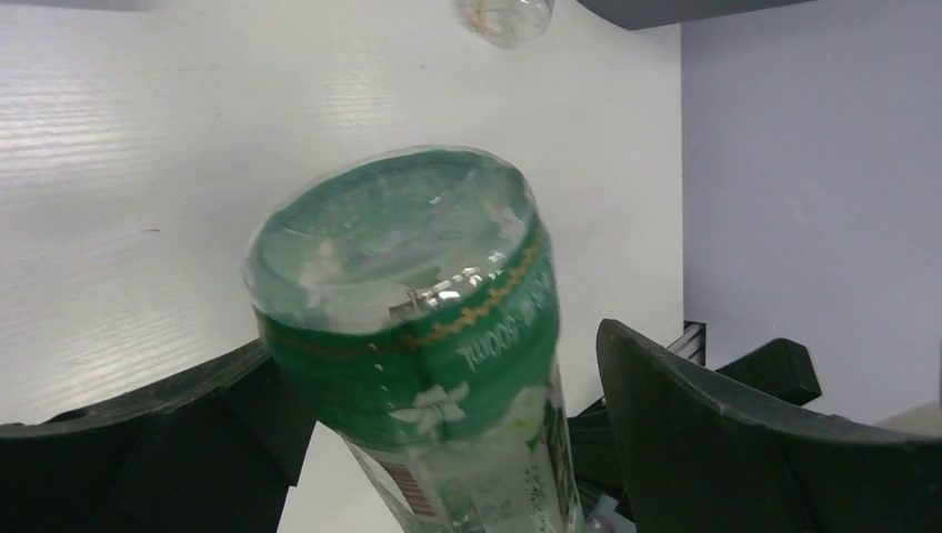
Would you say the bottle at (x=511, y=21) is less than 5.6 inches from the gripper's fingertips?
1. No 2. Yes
1. No
